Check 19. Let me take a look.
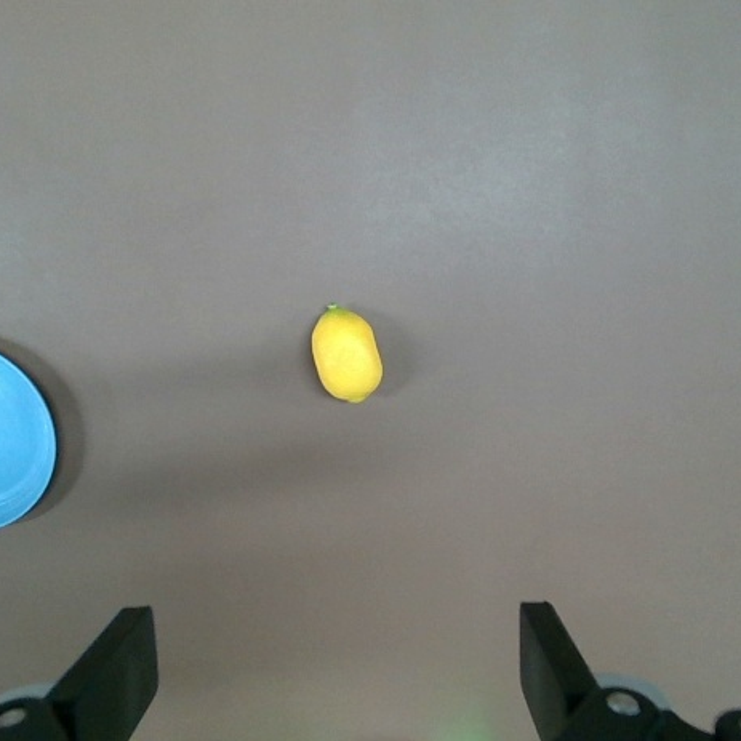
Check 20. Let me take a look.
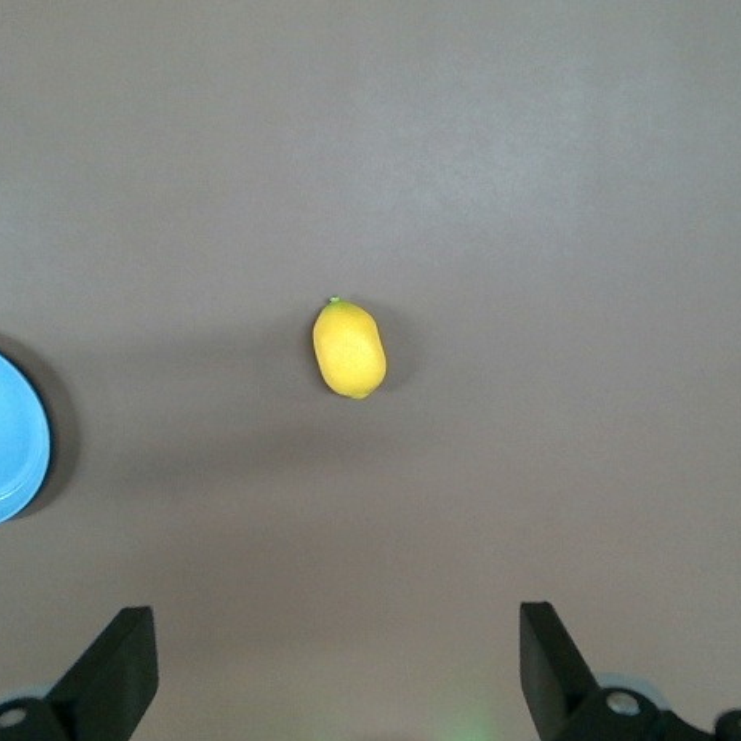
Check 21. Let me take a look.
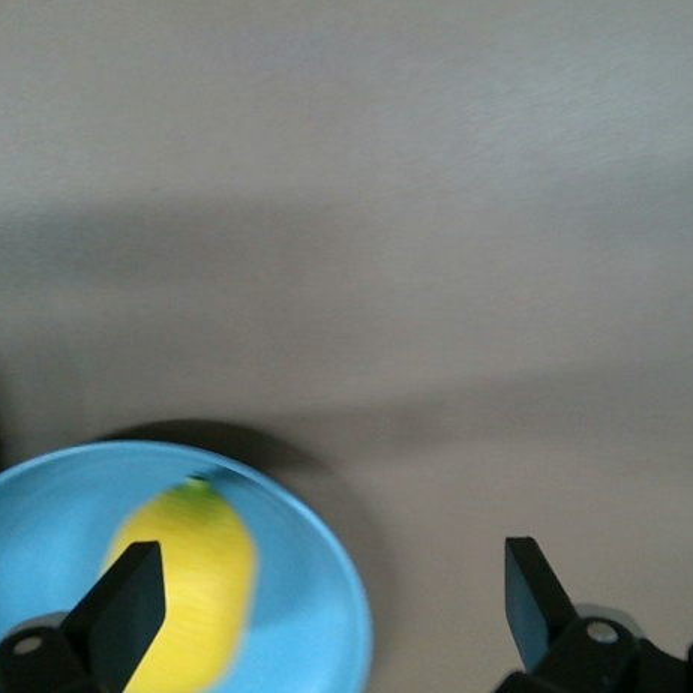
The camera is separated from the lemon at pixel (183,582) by 221 millimetres.
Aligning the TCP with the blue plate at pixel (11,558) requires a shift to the left.
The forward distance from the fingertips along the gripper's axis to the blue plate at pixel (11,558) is 88 millimetres.
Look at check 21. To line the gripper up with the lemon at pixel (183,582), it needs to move 62 millimetres left.
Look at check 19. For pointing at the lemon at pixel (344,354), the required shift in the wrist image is up.
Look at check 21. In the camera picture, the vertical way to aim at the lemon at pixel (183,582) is down.
